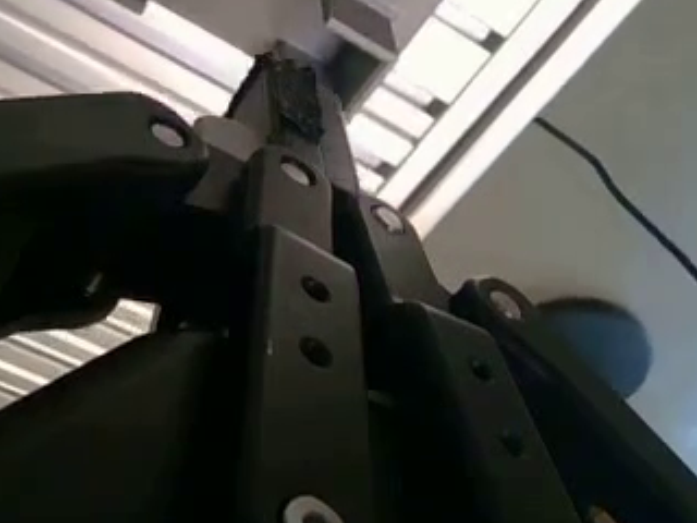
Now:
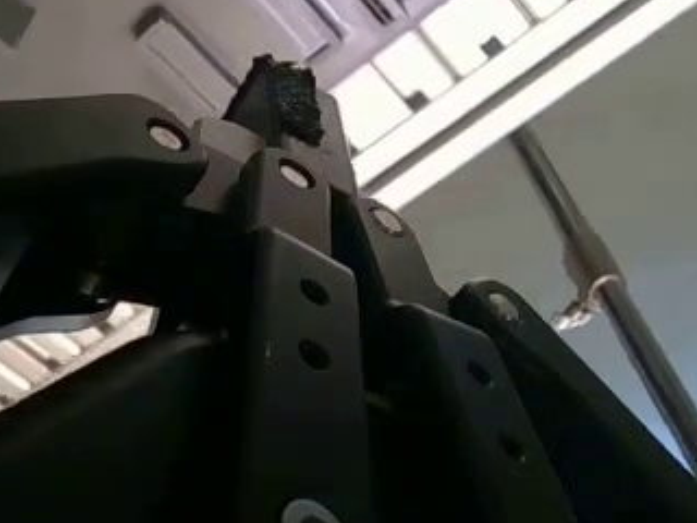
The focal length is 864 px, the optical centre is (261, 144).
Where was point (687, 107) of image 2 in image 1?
out of view
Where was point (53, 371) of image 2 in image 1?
hidden
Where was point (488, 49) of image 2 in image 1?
out of view
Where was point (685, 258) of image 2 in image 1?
out of view
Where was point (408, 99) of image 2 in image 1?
out of view
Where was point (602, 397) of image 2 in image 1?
on the gripper
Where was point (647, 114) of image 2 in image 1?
out of view
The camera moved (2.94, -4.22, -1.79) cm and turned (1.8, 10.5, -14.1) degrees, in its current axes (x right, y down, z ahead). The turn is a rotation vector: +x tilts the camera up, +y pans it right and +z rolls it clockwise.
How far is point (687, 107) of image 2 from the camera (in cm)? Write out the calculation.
Same point in image 1: out of view, so can't triangulate
Estimated depth: about 130.8 cm
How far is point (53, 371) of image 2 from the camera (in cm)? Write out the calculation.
Same point in image 1: hidden, so can't triangulate
Estimated depth: about 46.1 cm
